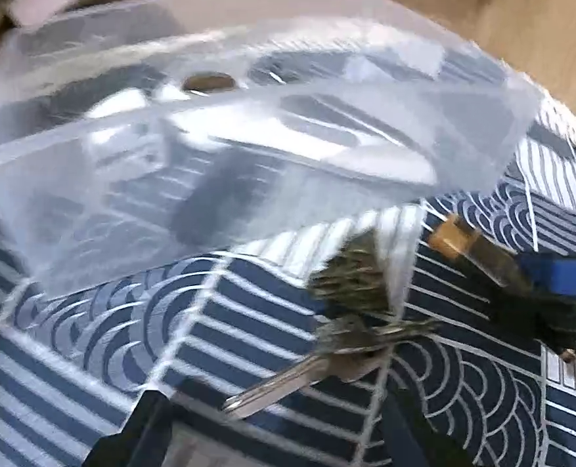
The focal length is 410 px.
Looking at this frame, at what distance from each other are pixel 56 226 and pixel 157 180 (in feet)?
0.12

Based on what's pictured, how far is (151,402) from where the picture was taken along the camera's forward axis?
9.7 centimetres

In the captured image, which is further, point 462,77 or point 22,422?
point 462,77

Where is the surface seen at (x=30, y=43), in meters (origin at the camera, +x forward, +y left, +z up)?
(0.185, 0.148, 0.120)

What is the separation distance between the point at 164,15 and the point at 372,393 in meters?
0.24

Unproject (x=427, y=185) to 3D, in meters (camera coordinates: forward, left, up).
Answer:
(0.201, -0.072, 0.026)

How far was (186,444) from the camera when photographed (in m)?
0.11

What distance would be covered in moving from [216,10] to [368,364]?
0.760 ft

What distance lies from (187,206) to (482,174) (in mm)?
167

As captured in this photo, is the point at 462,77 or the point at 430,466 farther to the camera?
the point at 462,77

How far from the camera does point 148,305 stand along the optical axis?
0.14m

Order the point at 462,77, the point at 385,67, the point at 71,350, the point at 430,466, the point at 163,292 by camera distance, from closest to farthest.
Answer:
the point at 430,466, the point at 71,350, the point at 163,292, the point at 462,77, the point at 385,67

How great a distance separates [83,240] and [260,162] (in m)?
0.07

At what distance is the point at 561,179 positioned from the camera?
10.26 inches

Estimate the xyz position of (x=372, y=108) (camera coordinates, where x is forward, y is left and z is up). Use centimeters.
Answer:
(14.3, -3.1, 4.7)

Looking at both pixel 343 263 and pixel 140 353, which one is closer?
pixel 140 353

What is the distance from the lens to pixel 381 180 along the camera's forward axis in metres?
0.18

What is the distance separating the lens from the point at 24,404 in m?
0.11

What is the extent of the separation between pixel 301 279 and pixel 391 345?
4.4cm

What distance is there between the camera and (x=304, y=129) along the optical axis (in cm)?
13.8

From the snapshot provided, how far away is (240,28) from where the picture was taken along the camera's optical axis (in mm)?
263

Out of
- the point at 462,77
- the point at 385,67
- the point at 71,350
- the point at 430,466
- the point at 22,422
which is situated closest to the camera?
the point at 430,466

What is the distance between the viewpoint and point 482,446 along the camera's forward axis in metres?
0.12
